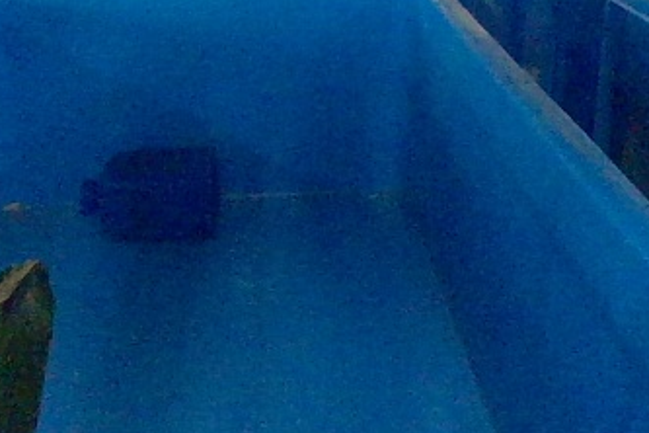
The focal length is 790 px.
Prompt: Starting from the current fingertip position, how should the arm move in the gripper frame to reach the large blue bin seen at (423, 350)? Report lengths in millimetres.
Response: Right: 58 millimeters, down: 249 millimeters, forward: 214 millimeters

